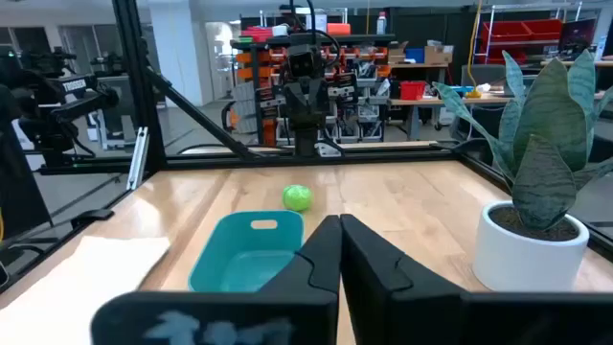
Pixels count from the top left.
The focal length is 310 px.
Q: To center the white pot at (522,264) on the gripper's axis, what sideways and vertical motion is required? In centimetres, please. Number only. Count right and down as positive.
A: [19.8, 13.6]
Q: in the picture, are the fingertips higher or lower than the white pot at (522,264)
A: higher
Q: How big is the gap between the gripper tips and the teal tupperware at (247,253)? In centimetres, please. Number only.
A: 30.3
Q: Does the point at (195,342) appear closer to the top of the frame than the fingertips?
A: no
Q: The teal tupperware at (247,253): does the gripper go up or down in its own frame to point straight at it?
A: down
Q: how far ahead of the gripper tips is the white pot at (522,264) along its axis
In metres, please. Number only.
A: 0.159
